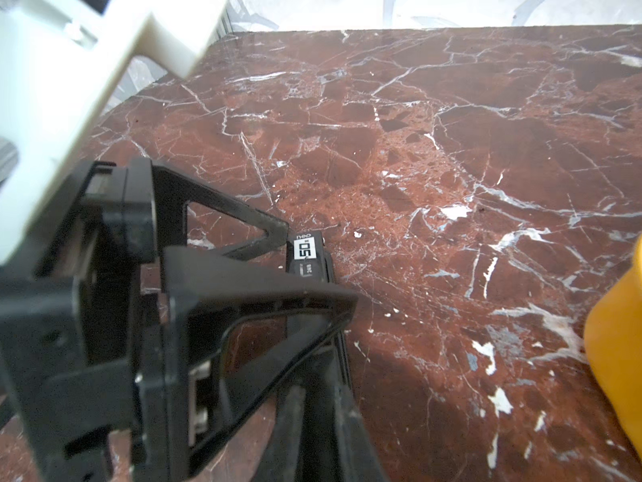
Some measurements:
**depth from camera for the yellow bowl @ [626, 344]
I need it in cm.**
10.7

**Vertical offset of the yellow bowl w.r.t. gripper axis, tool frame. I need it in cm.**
0.6 up

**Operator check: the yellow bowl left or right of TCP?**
right

